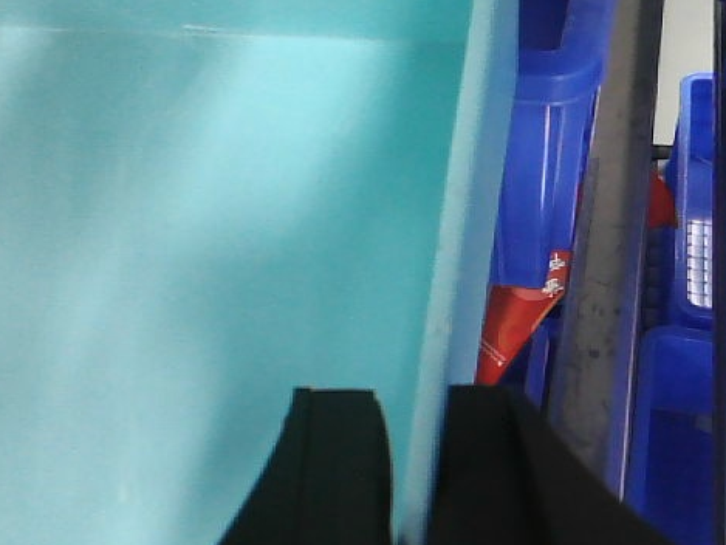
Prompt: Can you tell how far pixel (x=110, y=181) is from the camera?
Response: ~23.9 centimeters

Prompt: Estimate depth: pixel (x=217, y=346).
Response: ~22.5 centimeters

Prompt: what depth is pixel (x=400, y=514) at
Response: ~9.6 centimeters

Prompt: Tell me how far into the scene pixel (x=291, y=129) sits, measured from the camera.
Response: ~23.3 centimeters

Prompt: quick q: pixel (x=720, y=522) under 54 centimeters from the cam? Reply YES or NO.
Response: YES

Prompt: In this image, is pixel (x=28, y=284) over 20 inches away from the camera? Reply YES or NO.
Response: NO

